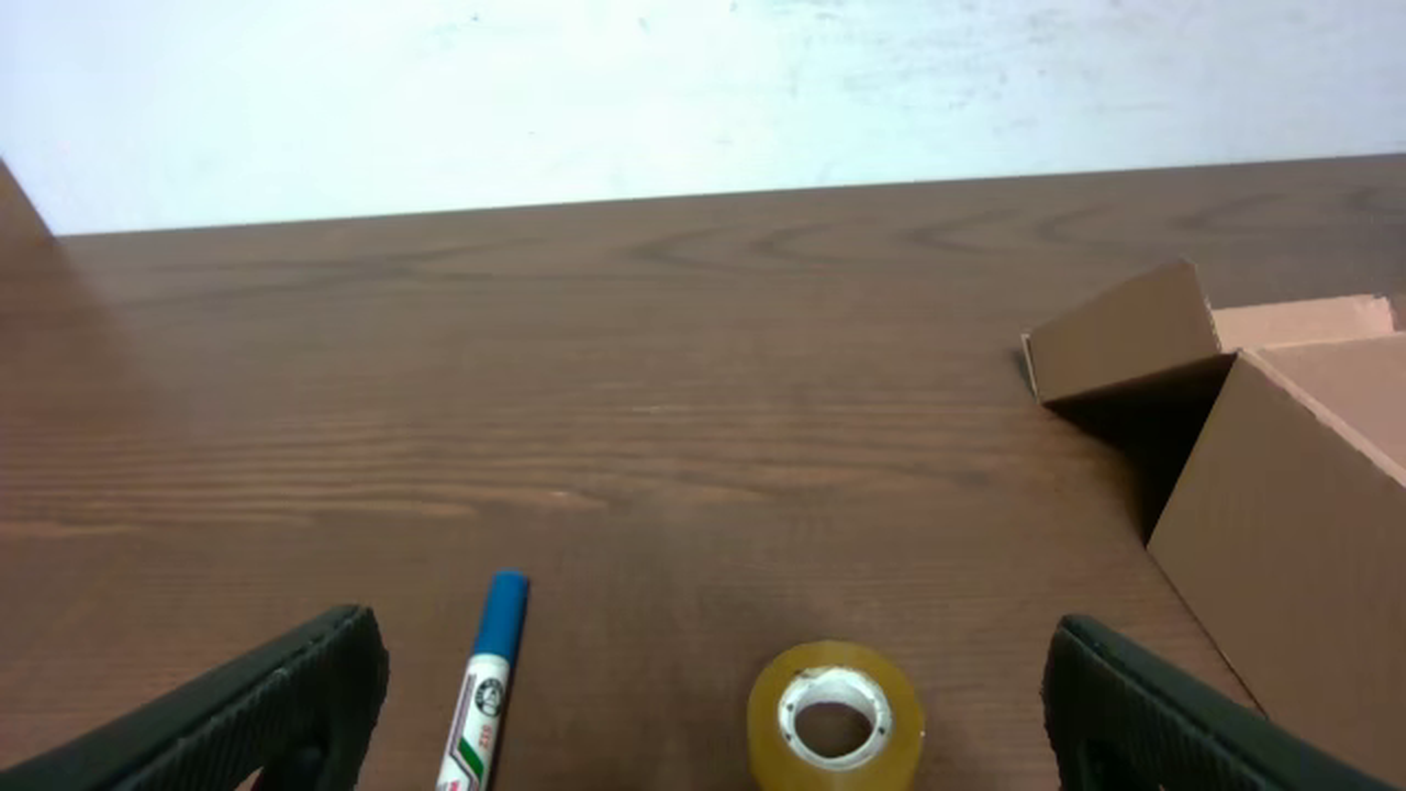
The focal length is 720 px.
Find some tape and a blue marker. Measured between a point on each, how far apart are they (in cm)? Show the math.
Tape: pixel (827, 671), depth ≈ 23.8 cm
Blue marker: pixel (506, 592), depth ≈ 27.9 cm
Gap across the image ≈ 12.0 cm
Depth gap = 27.9 − 23.8 = 4.1 cm
Straight-line distance = √(gap across the image² + depth gap²) = √(12.0² + 4.1²) = 12.7 cm
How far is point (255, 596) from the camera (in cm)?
30.1
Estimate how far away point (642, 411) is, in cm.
38.3
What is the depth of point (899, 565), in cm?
29.4
